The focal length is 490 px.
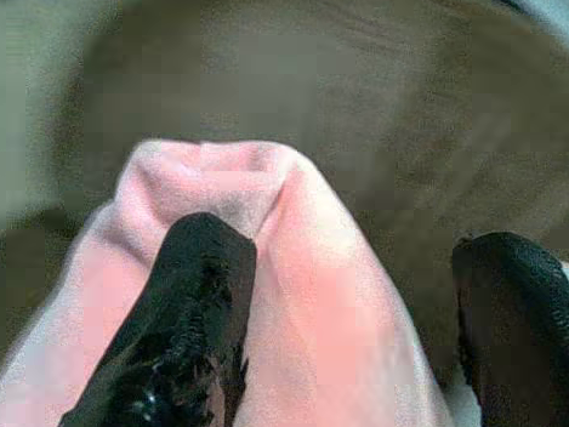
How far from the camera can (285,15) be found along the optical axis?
1.461 feet

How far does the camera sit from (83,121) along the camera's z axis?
421mm

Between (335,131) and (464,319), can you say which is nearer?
(464,319)

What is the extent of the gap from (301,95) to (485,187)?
221mm

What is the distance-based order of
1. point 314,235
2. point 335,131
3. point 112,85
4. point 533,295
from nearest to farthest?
point 533,295, point 314,235, point 112,85, point 335,131

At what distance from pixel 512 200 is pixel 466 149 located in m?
0.074

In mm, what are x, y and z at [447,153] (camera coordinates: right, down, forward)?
(175, -64, 517)

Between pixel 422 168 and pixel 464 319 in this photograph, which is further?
pixel 422 168

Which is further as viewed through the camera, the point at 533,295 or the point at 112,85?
the point at 112,85

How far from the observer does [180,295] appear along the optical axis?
7.0 cm

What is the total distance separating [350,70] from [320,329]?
427 mm

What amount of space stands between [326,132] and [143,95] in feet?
0.609

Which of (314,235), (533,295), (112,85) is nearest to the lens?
(533,295)

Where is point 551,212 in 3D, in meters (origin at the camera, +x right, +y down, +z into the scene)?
(0.283, 0.000, 0.503)

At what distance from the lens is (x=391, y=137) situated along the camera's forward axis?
51.8 centimetres

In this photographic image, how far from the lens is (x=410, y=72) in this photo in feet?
1.641

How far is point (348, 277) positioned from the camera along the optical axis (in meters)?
0.099

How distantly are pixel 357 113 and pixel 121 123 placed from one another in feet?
0.751

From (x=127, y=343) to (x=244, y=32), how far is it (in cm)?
40.8

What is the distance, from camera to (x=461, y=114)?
50.9 cm

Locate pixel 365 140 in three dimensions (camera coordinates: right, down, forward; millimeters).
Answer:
(87, -78, 518)

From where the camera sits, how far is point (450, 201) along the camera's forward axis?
1.724 feet

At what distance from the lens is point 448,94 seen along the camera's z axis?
507 mm
